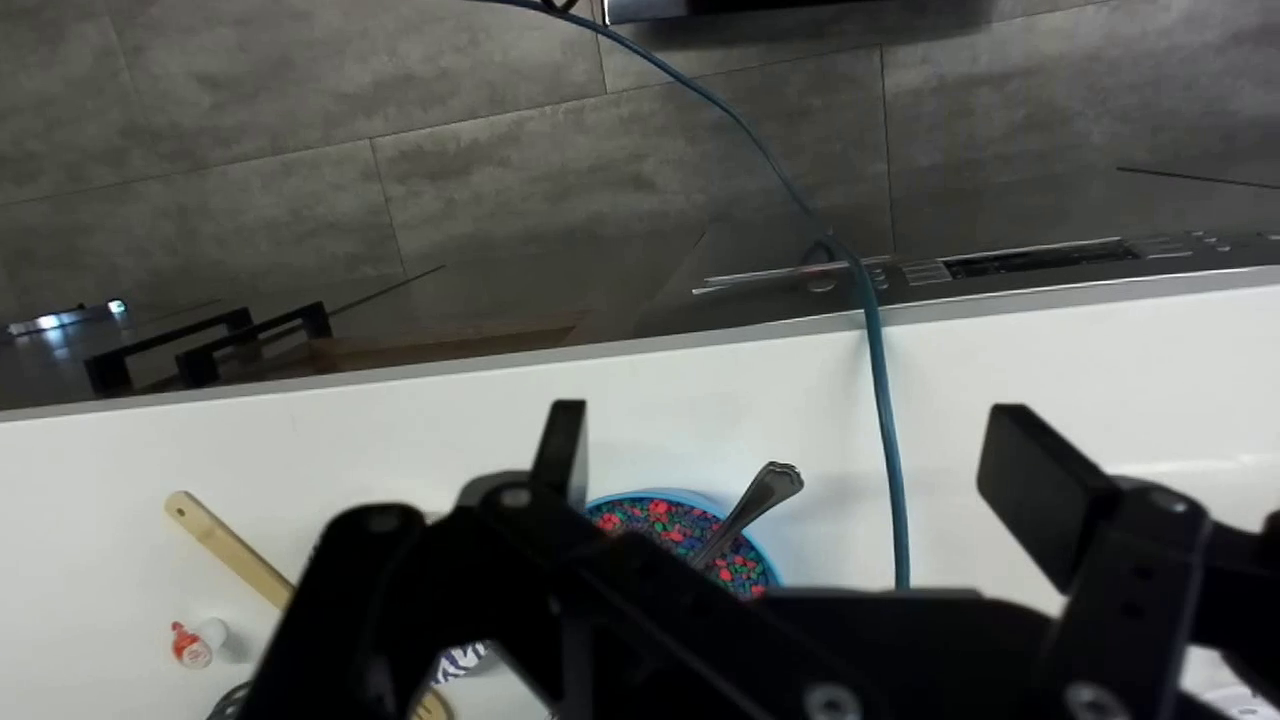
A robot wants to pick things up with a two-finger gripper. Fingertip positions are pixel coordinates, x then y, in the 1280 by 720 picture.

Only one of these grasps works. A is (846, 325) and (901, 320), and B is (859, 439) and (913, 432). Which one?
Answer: B

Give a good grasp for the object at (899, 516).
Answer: [[861, 436], [911, 432]]

